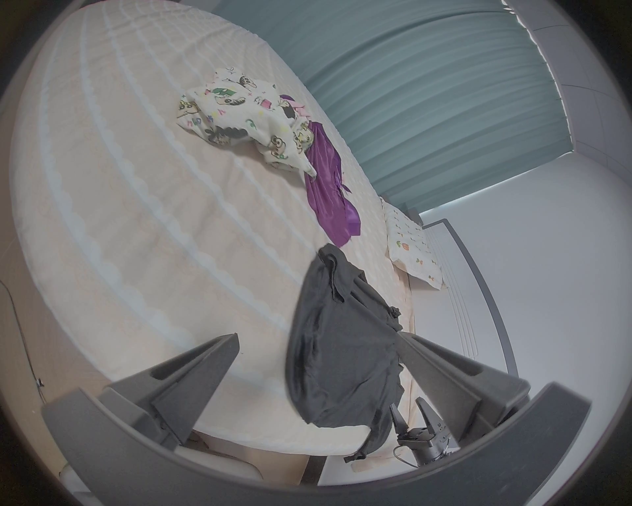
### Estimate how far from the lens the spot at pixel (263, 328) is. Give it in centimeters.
About 19.2 cm

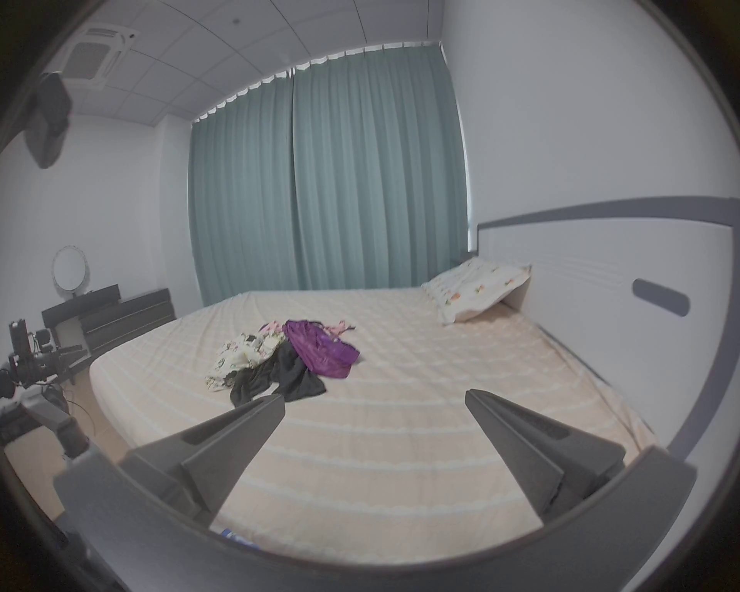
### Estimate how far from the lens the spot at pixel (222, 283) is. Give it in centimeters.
About 216.9 cm

